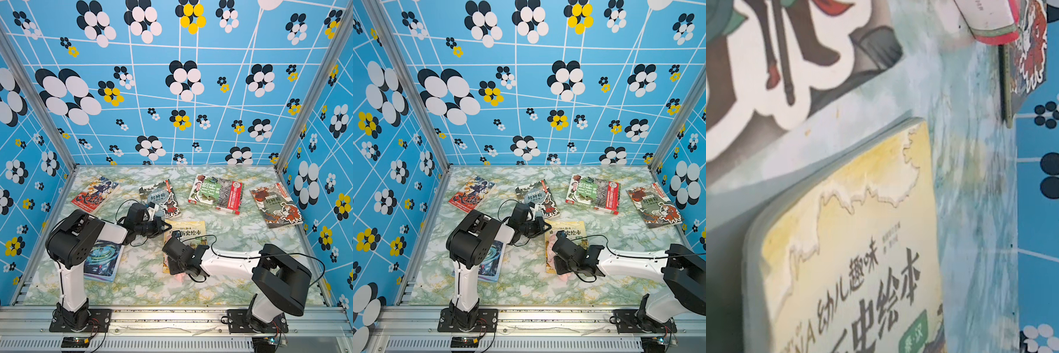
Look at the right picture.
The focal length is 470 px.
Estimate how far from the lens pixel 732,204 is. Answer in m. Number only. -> 0.098
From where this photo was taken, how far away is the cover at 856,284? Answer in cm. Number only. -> 15.1
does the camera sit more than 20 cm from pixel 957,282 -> yes
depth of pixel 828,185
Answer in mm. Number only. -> 133
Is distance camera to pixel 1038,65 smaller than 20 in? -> no
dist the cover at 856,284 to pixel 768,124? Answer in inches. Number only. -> 2.4
